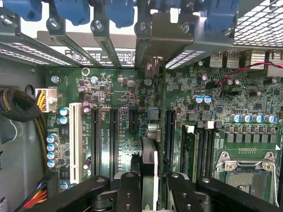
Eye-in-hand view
The camera depth at the processor socket located at 243,172 is twenty centimetres.
When the metal bracket located at 152,36 and point 198,102 are compared by distance to the camera, the closer is the metal bracket located at 152,36.
The estimated depth of the gpu located at 150,154 from the camera is thirteen centimetres.
The distance between the lens and point 279,85 is twenty centimetres.
The estimated distance from the processor socket located at 243,172 to the metal bracket located at 152,36 is twenty centimetres.
A straight line from the gpu located at 150,154 to point 113,82 would be nine centimetres long.
The direct distance between point 52,119 and point 121,100 works out to eight centimetres.
The distance from point 279,85 to point 252,137 is seven centimetres.
